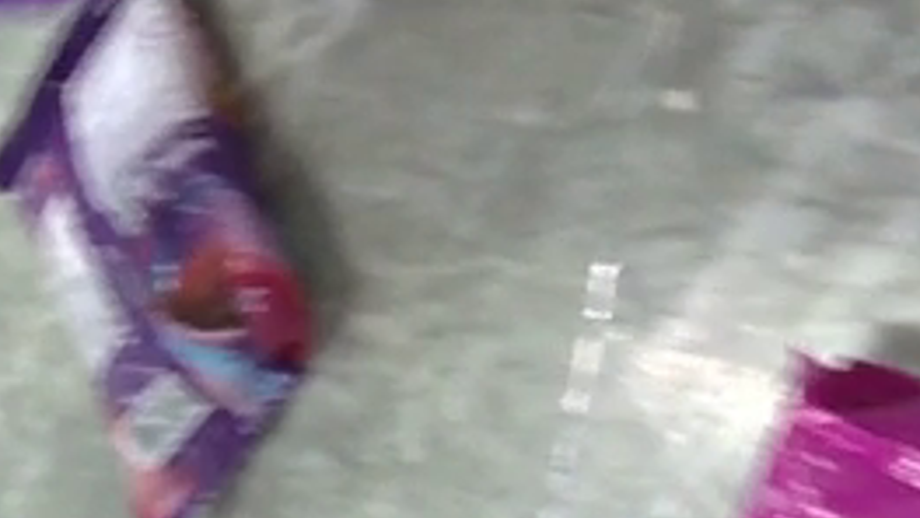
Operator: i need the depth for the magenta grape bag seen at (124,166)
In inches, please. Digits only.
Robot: 17.5
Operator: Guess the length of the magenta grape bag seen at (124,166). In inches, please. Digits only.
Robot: 6.3
